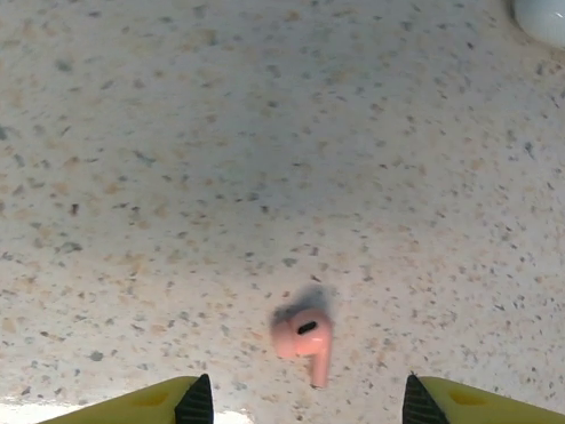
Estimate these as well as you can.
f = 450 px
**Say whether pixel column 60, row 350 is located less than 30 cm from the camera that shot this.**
yep

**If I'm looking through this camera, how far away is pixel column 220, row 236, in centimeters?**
Its depth is about 15.2 cm.

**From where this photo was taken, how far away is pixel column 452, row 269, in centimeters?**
17.7 cm, roughly.

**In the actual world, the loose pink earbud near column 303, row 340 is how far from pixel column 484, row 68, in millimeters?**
Around 124 mm.

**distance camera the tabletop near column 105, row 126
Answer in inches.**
5.5 in from the camera.

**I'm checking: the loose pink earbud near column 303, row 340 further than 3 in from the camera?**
yep

